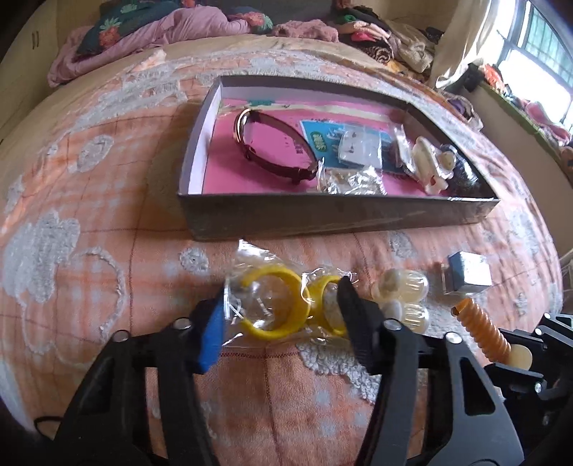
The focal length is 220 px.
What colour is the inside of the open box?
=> Pink
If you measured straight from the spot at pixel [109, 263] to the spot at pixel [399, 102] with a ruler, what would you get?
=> Around 16.4 in, point to point.
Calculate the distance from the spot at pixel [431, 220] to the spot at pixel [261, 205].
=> About 5.6 in.
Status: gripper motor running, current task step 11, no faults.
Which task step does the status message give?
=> The status message gives task step 11.
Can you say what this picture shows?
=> A black gripper reaches over a bed with a patterned peach cover, where a clear plastic packet with something yellow in it lies near an open box of small items, and clothes are piled in the background.
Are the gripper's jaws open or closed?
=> They look open
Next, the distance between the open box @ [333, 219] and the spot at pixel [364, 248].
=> I get 1.3 in.
